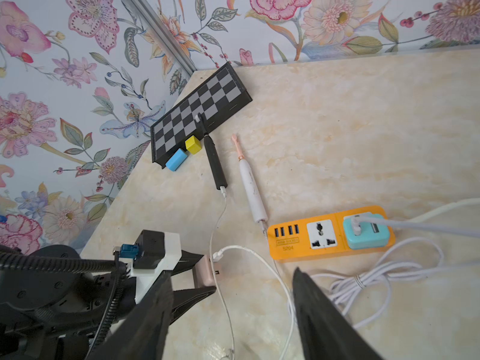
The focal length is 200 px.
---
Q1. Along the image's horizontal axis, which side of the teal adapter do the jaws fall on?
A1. left

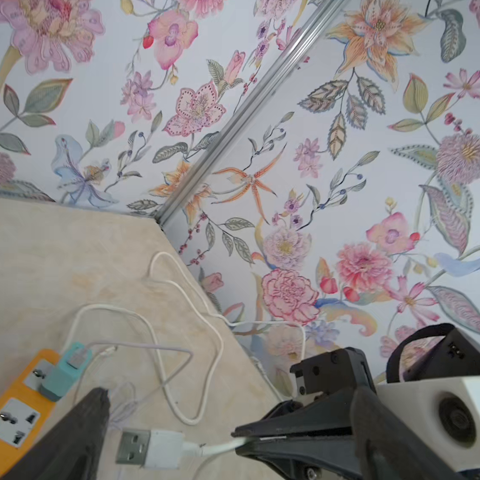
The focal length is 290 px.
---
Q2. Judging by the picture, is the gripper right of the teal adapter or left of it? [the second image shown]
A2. right

